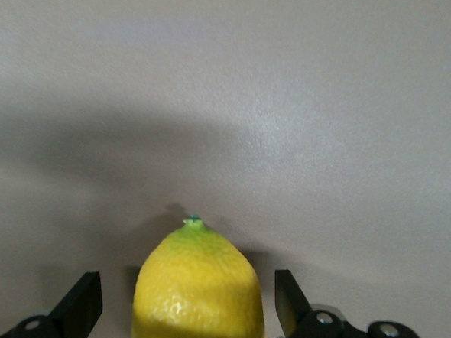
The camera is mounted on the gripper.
Operator: How far should the hand move laterally to line up with the lemon?
Robot: 6 millimetres right.
